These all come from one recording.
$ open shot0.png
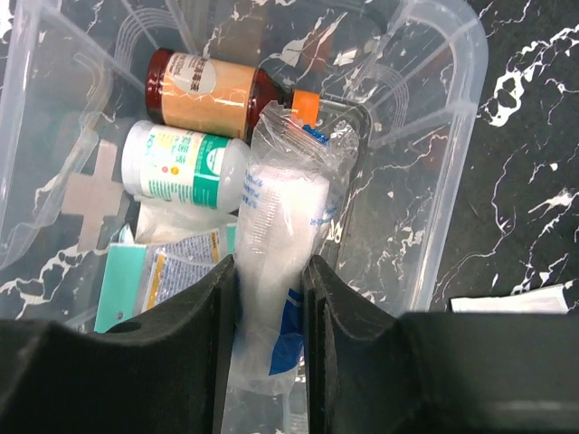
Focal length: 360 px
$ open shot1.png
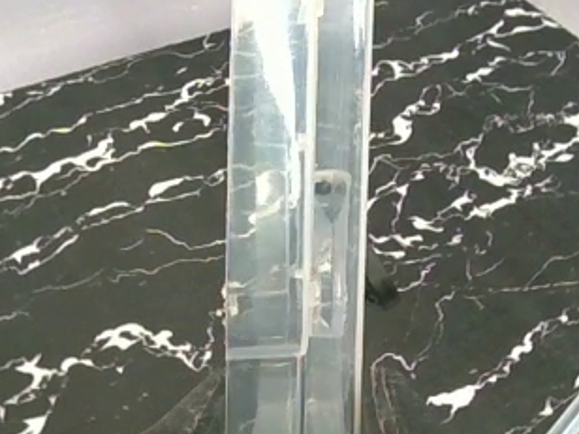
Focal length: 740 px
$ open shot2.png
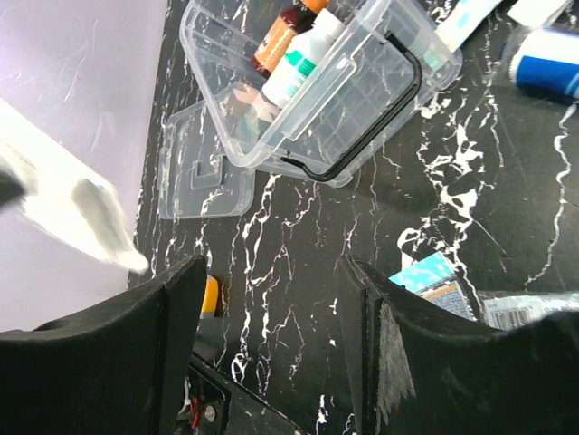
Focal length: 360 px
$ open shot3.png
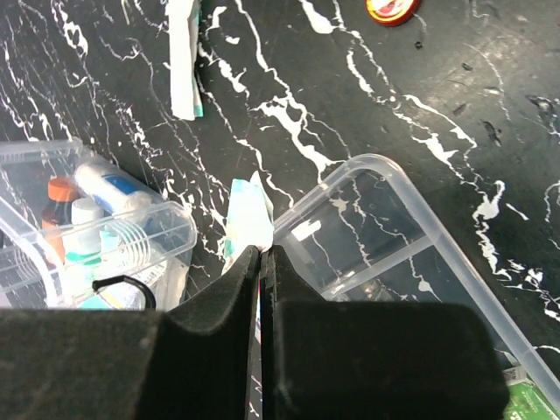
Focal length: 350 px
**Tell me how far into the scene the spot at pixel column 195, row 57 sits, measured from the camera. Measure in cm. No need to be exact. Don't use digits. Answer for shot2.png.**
thirty-five centimetres

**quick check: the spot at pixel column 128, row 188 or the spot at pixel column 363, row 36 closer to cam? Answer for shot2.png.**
the spot at pixel column 363, row 36

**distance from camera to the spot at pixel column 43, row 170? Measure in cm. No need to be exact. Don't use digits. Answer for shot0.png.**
fourteen centimetres

